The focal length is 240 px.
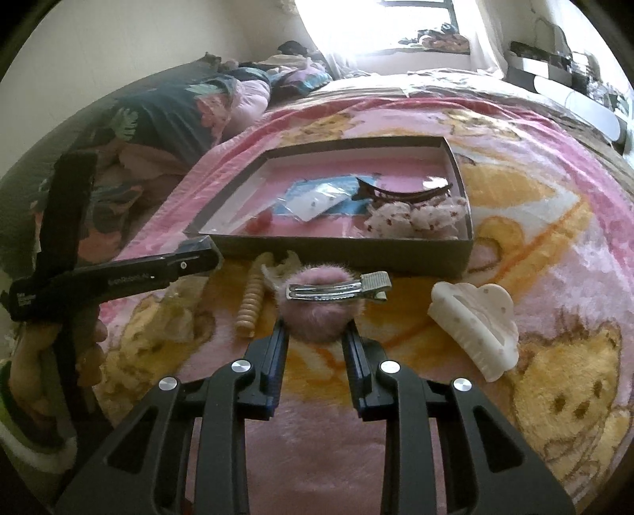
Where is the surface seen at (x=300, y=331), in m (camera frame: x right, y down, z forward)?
(-0.006, 0.032, 0.106)

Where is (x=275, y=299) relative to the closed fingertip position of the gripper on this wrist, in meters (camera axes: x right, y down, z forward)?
(-0.035, -0.003, 0.075)

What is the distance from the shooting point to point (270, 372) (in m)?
0.077

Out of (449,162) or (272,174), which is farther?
(272,174)

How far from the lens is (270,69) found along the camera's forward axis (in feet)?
4.834

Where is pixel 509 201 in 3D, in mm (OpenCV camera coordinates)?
(228, -69, 210)

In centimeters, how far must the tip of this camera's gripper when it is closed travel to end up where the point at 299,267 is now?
7.2

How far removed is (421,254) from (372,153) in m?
0.232

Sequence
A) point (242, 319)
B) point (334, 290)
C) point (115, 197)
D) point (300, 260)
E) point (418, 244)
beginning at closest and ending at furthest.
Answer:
point (334, 290) → point (418, 244) → point (242, 319) → point (300, 260) → point (115, 197)

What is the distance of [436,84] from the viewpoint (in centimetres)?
73.0

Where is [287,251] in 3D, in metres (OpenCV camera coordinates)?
(-0.023, -0.008, 0.208)

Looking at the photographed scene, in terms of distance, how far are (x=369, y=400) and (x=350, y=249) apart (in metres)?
0.133

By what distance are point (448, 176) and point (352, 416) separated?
274 millimetres

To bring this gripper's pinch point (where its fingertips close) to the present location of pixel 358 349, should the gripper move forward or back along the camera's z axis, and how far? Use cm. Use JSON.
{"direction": "back", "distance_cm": 4.2}

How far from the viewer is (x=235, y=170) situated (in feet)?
1.584

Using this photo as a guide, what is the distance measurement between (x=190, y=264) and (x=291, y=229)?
0.126m

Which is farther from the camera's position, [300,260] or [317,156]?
[317,156]

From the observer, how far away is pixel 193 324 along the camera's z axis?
0.204m

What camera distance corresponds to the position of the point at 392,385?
0.067m

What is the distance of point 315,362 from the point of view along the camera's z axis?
0.155 metres

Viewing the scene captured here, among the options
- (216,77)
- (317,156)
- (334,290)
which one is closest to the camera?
(334,290)

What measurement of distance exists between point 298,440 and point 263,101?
1.070m

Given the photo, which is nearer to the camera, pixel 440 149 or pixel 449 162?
pixel 449 162

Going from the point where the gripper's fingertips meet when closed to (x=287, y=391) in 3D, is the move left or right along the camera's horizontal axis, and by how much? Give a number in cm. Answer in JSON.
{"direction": "left", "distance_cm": 1.9}

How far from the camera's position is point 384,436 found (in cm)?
10.8

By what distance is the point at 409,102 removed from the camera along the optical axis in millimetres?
523

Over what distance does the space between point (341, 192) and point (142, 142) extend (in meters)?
0.520
